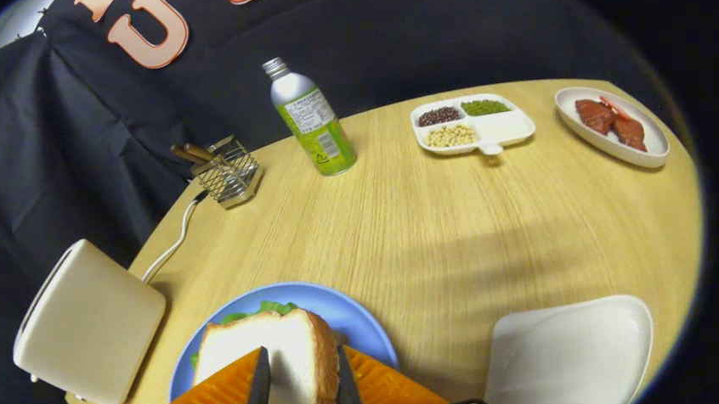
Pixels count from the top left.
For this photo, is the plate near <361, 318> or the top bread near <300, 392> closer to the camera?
top bread
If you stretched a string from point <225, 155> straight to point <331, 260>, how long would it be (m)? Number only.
0.307
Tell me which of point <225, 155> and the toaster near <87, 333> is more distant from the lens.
point <225, 155>
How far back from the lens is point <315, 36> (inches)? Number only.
19.5
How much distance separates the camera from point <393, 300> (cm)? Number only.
20.8
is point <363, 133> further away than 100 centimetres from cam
no
